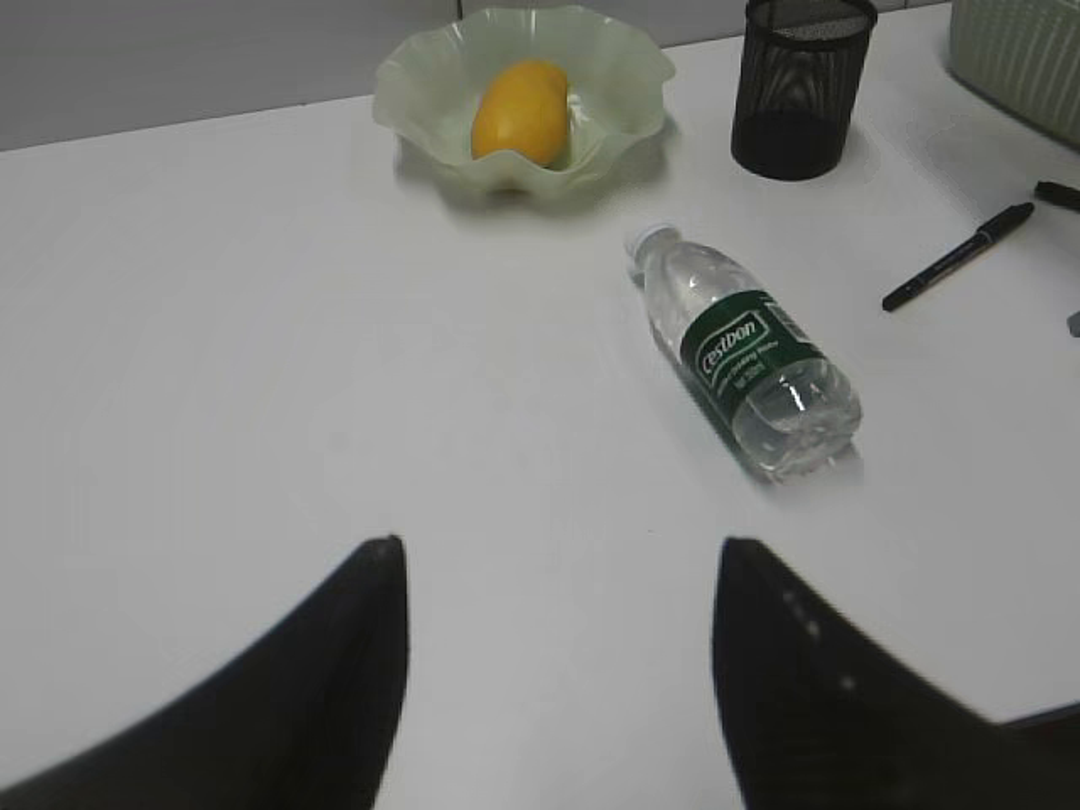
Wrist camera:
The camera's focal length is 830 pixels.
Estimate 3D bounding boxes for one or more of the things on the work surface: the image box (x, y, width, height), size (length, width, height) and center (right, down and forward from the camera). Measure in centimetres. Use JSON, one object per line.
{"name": "clear plastic water bottle", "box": [626, 224, 236, 255], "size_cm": [17.5, 5.2, 5.5], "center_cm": [9.3, -3.9, 44.7]}

